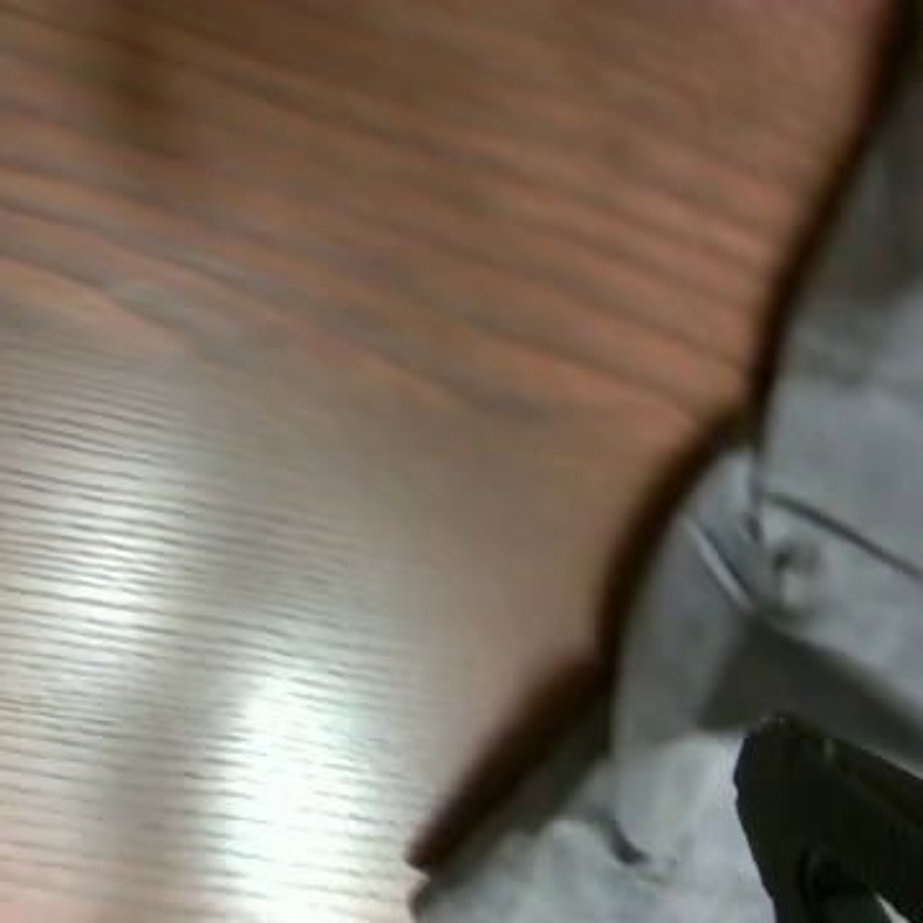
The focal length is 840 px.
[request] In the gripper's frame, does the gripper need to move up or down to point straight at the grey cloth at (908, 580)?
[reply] Down
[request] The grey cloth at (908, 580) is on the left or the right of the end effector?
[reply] Right
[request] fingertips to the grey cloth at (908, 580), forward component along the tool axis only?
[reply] About 12.5 cm
